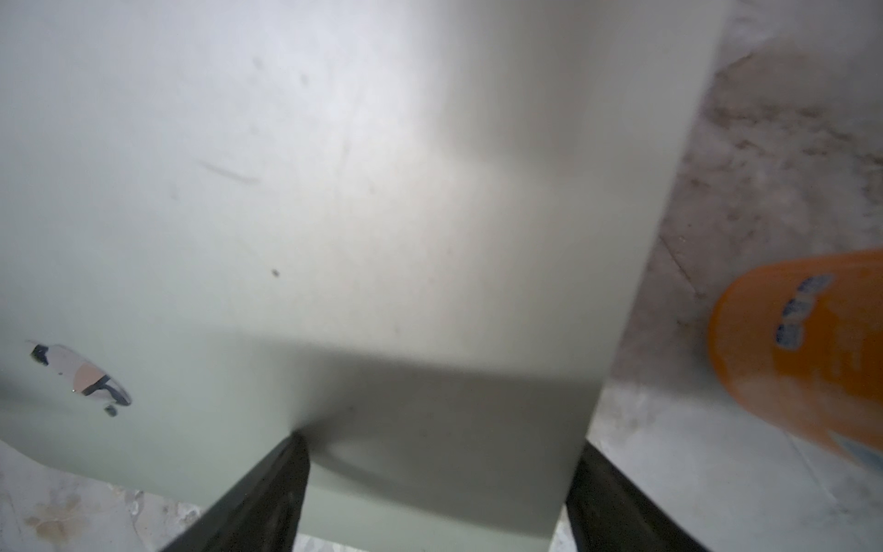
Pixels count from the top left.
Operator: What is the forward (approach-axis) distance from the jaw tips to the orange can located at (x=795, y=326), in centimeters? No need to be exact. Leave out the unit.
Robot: 2
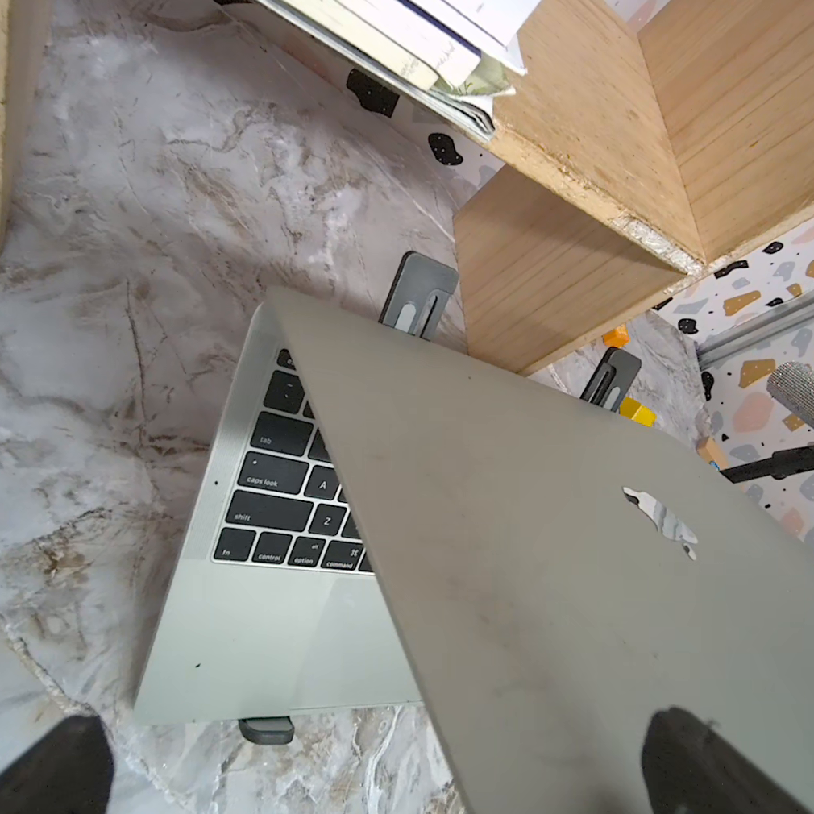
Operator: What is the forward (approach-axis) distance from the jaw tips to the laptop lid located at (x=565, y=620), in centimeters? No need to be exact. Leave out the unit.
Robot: 5
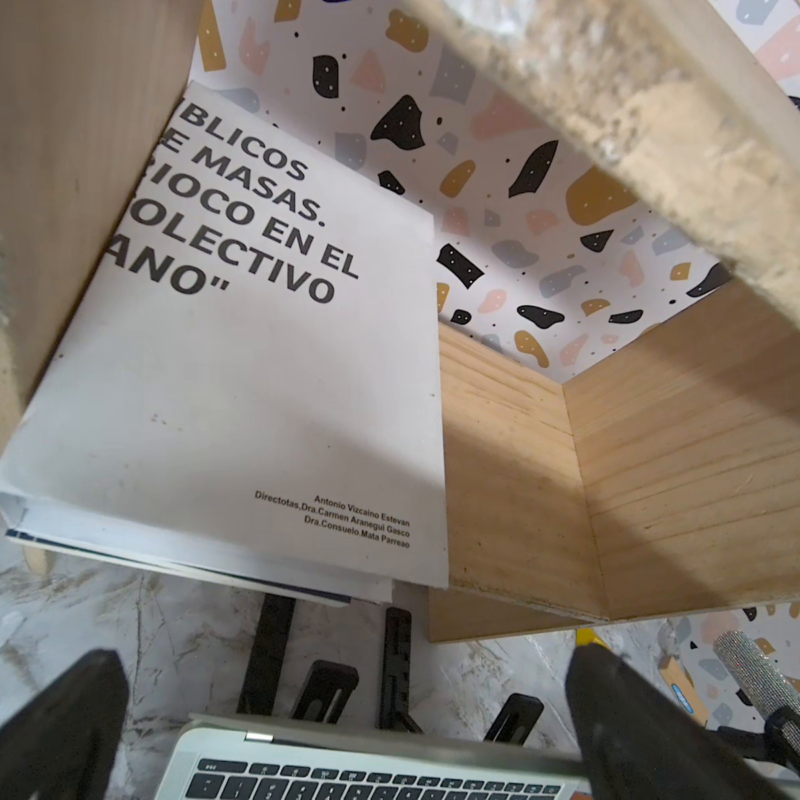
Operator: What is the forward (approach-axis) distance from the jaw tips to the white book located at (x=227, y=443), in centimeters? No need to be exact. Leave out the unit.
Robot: 7
